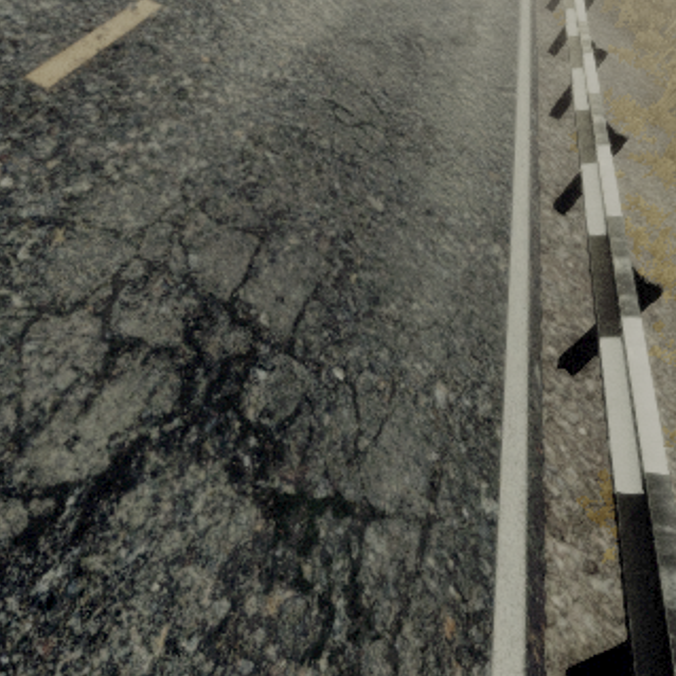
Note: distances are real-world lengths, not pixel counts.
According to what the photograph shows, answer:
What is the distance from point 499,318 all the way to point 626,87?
6.52 metres

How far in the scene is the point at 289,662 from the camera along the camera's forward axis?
2.87 metres

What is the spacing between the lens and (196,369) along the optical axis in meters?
3.41

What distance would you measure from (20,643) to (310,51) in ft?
16.7

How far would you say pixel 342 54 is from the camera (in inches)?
242

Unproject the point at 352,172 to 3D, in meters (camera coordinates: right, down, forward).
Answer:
(0.11, -1.27, 5.03)

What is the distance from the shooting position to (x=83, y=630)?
2.58 m

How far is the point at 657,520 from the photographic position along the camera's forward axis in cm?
305

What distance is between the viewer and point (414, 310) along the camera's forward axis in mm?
4407

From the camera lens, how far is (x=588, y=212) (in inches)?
194

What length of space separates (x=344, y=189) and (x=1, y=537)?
3.16 m

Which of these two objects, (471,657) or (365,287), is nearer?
(471,657)

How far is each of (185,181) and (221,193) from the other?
244 millimetres

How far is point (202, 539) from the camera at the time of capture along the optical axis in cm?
296

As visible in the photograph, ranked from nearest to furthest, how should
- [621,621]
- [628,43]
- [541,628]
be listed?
1. [541,628]
2. [621,621]
3. [628,43]

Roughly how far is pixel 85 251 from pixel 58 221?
0.25m

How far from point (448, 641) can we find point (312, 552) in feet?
2.26

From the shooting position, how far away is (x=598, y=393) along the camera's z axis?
499 centimetres

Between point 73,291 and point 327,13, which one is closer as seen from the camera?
point 73,291

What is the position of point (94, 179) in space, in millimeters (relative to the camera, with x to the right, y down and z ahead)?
(-1455, -949, 3840)

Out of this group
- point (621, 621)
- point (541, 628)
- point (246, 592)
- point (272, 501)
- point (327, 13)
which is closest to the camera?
point (246, 592)

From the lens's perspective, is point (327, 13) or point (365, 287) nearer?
point (365, 287)

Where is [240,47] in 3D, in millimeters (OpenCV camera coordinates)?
(-839, -2503, 5452)
